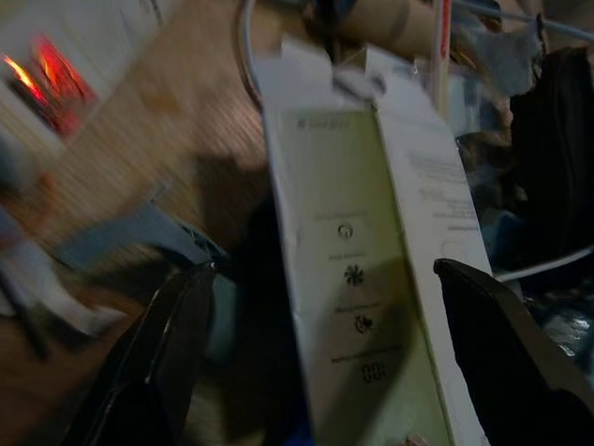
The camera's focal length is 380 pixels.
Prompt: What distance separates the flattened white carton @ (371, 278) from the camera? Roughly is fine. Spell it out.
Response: Twelve centimetres.

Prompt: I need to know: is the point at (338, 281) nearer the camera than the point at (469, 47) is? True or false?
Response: True.

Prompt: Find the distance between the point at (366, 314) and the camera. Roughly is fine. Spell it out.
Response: Twelve centimetres.

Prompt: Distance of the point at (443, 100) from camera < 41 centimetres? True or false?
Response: True.

